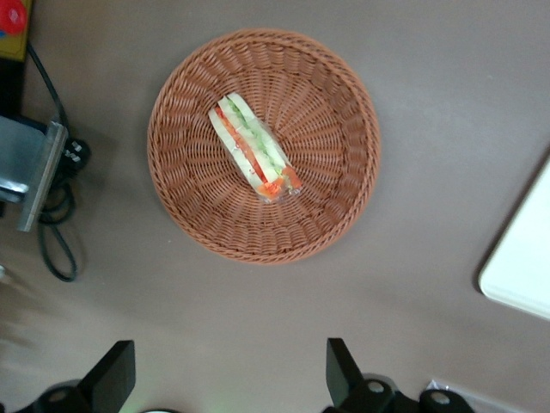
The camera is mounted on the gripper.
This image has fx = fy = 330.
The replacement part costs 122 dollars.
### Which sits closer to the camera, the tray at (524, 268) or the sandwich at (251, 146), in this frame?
the sandwich

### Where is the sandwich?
The sandwich is in the round wicker basket.

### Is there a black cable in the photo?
Yes, there is.

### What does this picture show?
A wrapped sandwich sits in a round wicker basket on a grey surface, with black gripper fingers at the bottom edge and some equipment with a black cable on the left.

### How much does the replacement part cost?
The replacement part costs 122 dollars.

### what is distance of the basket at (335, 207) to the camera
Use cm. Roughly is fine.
46 centimetres

